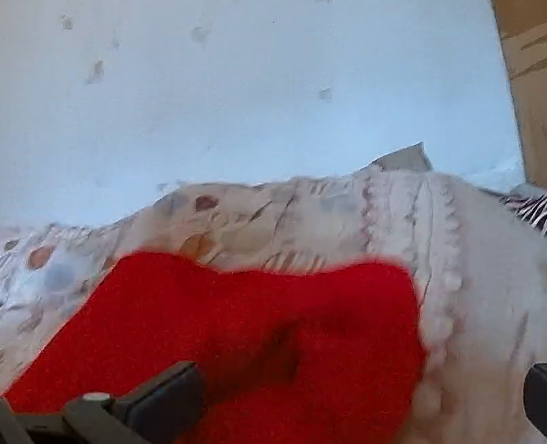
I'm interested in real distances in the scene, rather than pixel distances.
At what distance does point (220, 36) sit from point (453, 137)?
855mm

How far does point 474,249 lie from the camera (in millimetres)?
517

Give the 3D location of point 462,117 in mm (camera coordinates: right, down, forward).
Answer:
(612, -350, 1544)

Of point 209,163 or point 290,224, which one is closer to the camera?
point 290,224

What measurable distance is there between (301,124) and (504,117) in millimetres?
676

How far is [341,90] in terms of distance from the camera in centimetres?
159.5

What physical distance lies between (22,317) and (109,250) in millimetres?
189

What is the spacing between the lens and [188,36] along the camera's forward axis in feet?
5.392

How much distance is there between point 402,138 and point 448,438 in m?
1.475

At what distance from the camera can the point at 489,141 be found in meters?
1.540

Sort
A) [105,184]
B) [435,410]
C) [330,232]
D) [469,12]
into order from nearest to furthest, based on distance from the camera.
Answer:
1. [435,410]
2. [330,232]
3. [469,12]
4. [105,184]

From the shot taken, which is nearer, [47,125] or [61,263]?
[61,263]

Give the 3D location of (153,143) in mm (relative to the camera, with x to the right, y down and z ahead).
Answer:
(-424, -272, 1707)

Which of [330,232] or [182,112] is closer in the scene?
[330,232]

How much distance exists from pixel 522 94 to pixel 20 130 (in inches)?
71.34

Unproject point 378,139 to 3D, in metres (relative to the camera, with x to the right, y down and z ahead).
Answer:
(0.338, -0.270, 1.595)

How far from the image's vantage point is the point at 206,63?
5.402ft

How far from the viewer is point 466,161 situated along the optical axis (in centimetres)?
156.0

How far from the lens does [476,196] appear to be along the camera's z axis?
2.358 ft

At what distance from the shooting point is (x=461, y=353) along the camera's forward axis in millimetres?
281

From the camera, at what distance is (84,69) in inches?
67.32

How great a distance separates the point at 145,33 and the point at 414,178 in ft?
4.071

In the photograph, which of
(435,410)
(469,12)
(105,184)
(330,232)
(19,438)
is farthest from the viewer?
(105,184)
